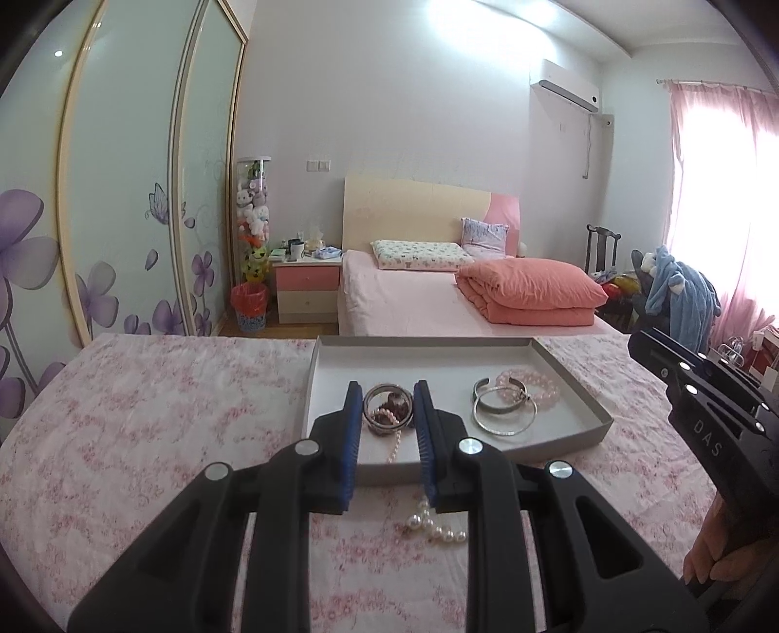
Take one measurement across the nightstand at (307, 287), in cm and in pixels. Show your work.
Actual size ≈ 46.0 cm
Edges: (307, 256), (308, 323)
Apparent size = √((308 - 307)² + (323 - 256)²) = 67 px
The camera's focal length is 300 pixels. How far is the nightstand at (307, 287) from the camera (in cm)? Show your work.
Depth = focal length · actual size / apparent size = 300 · 46.0 / 67 = 206.0 cm
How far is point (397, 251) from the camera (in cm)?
190.3
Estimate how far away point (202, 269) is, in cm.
153.6
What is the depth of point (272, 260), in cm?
188.5
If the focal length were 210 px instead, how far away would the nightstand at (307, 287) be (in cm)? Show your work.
Depth = focal length · actual size / apparent size = 210 · 46.0 / 67 = 144.2 cm
